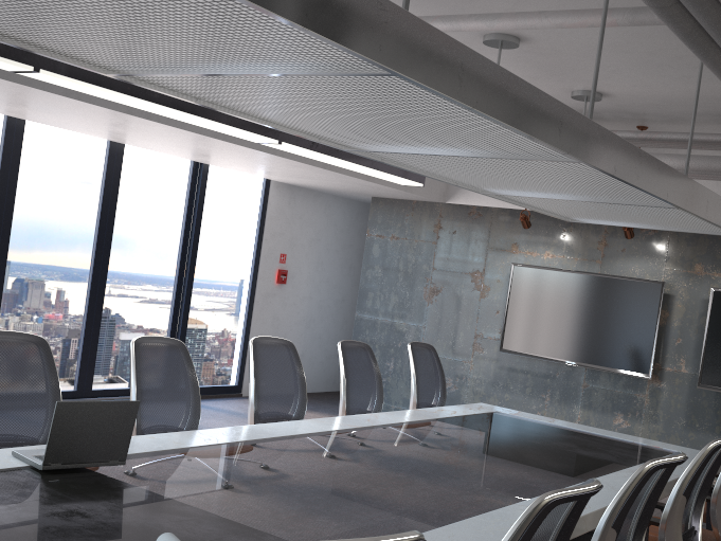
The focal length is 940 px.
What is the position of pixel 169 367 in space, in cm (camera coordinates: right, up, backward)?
(-102, -52, -503)

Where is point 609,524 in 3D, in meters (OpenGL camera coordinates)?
(0.89, -0.91, -3.36)

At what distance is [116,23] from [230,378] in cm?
825

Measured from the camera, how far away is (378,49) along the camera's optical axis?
110 inches

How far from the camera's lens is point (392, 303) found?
1091 cm

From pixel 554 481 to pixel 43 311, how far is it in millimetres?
5538

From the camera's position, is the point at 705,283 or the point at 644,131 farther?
the point at 705,283

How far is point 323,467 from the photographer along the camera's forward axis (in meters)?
4.34

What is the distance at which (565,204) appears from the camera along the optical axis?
655cm

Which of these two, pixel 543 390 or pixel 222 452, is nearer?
pixel 222 452

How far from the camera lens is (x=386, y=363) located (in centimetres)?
1089

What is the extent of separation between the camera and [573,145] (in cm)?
410

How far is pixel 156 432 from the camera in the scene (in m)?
4.91

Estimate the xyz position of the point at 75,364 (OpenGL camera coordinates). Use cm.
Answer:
(-274, -91, -901)

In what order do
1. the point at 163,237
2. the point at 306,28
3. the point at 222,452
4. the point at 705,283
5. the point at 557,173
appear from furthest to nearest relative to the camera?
the point at 163,237 > the point at 705,283 > the point at 557,173 > the point at 222,452 > the point at 306,28

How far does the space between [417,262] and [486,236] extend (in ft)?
2.95

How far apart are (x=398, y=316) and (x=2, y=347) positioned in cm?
688

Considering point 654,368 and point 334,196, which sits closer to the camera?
point 654,368

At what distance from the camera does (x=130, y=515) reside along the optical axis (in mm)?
3175

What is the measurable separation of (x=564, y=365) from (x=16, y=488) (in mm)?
7220

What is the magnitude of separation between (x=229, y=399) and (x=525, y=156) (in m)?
6.89

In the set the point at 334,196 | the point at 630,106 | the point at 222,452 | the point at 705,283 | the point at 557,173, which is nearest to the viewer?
the point at 222,452

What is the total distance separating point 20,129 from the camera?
26.9 feet
